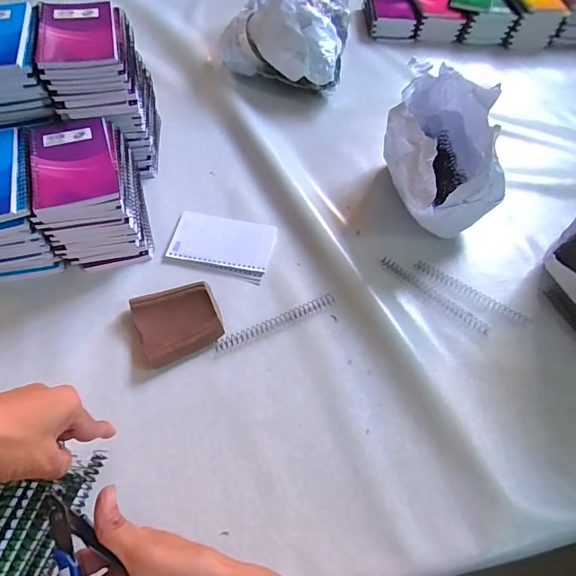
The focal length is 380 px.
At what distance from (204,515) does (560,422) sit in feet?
1.260

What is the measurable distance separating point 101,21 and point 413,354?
0.546m

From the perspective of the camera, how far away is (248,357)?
1.417 feet

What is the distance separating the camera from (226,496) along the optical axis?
35.8cm

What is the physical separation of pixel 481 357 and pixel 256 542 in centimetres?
31.2

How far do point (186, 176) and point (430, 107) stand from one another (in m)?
0.378

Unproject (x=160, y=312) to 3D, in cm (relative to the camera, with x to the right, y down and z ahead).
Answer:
(-14.3, 2.8, 43.1)

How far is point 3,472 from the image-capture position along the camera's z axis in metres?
0.223

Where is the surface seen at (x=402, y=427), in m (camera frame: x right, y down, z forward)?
(0.120, 0.146, 0.401)

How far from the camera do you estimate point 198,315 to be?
1.420ft

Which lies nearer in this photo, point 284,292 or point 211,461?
point 211,461

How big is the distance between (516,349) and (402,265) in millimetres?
166

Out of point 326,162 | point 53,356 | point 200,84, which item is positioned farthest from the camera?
point 200,84

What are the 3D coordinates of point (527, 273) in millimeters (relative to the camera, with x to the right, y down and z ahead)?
(325, -19, 521)

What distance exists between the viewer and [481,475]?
37.7 cm

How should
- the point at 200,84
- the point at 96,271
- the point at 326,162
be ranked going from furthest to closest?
1. the point at 200,84
2. the point at 326,162
3. the point at 96,271

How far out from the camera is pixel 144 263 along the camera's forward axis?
0.486 meters

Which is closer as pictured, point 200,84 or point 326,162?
point 326,162

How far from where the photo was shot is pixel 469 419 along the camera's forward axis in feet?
1.319

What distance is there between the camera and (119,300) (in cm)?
46.1

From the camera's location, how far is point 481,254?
59.9 centimetres

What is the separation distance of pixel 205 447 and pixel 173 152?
0.440m

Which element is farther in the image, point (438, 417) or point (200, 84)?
point (200, 84)
